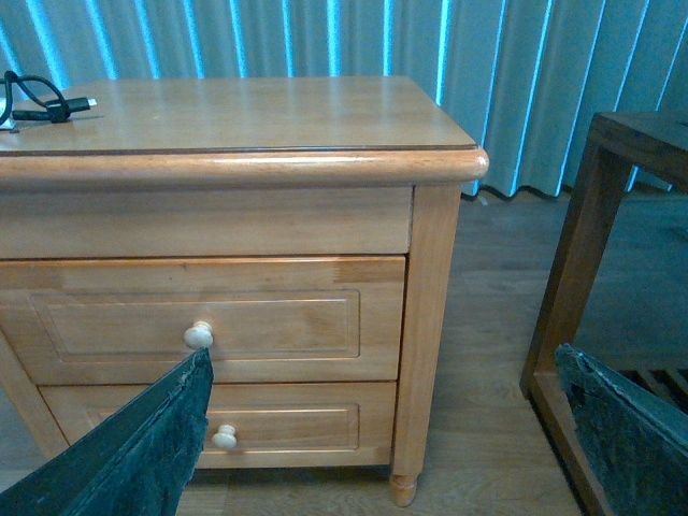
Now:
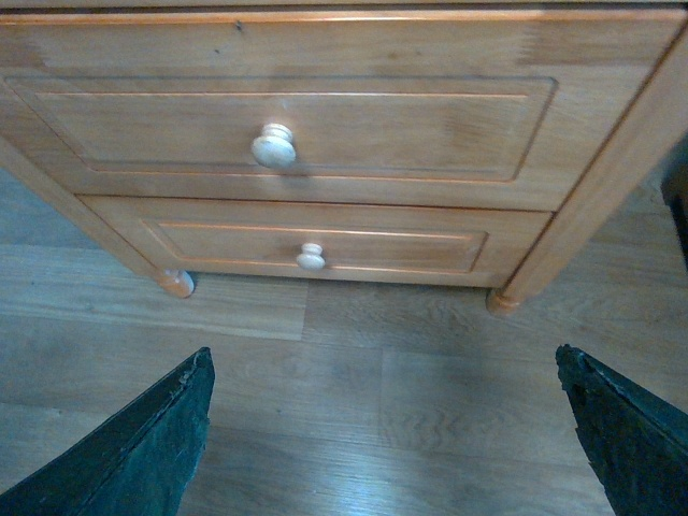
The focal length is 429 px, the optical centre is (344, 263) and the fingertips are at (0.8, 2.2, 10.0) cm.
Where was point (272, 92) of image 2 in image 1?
[200, 302]
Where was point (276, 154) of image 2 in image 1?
[199, 338]
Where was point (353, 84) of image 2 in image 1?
[248, 295]
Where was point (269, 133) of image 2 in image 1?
[196, 326]
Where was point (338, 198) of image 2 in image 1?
[244, 378]
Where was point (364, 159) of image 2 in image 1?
[260, 345]
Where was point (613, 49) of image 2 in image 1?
[379, 274]
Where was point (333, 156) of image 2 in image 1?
[239, 343]
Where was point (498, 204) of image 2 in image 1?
[356, 377]
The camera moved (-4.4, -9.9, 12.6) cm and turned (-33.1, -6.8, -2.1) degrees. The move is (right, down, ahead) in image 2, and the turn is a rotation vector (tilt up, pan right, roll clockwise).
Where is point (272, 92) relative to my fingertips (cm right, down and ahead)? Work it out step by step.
In image 1: (200, 302)
Lens distortion: small
Without the rotation = (200, 302) rotated by (33.1, 6.8, 2.1) degrees = (245, 34)
Disparity in y = 34 - 92 = -58 px
Pixels from centre = 34 - 263 = -229 px
Depth = (focal length * move down - pixels from centre * move ahead) / disparity = (429 * (-9.9) - (-229) * 12.6) / (-58) = (-4247.1 - (-2885.4)) / (-58) = -1361.7 / (-58) = 23.5 cm
Right of the camera = (x - centre x) * depth / focal length = (272 - 344) * 23.5 / 429 = -3.9 cm
Down from the camera = (y - centre y) * depth / focal length = (92 - 263) * 23.5 / 429 = -9.4 cm
Offset = (right, down, depth) - fingertips = (-3.9, -9.4, 23.5) - (0.8, 2.2, 10.0) = (-4.7, -11.6, 13.5) cm
Between the fingers? no
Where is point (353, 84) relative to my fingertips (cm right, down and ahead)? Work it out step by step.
In image 1: (248, 295)
Lens distortion: small
Without the rotation = (248, 295) rotated by (33.1, 6.8, 2.1) degrees = (296, 25)
Disparity in y = 25 - 84 = -59 px
Pixels from centre = 25 - 263 = -238 px
Depth = (focal length * move down - pixels from centre * move ahead) / disparity = (429 * (-9.9) - (-238) * 12.6) / (-59) = (-4247.1 - (-2998.8)) / (-59) = -1248.3 / (-59) = 21.2 cm
Right of the camera = (x - centre x) * depth / focal length = (353 - 344) * 21.2 / 429 = 0.4 cm
Down from the camera = (y - centre y) * depth / focal length = (84 - 263) * 21.2 / 429 = -8.8 cm
Offset = (right, down, depth) - fingertips = (0.4, -8.8, 21.2) - (0.8, 2.2, 10.0) = (-0.4, -11.0, 11.2) cm
Between the fingers? no
